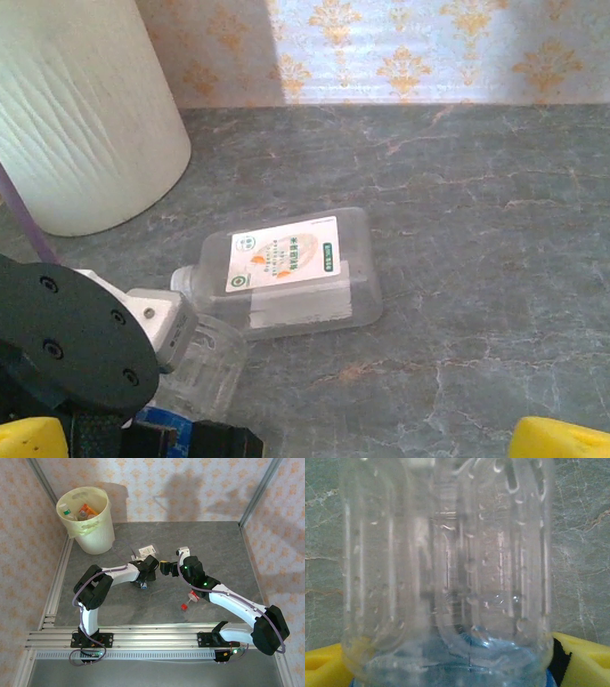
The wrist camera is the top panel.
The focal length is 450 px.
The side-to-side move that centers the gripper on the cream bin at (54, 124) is 0.213m to the left.
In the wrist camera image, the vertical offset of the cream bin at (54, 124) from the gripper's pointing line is 0.015m up.
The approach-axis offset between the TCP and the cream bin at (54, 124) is 0.354m.
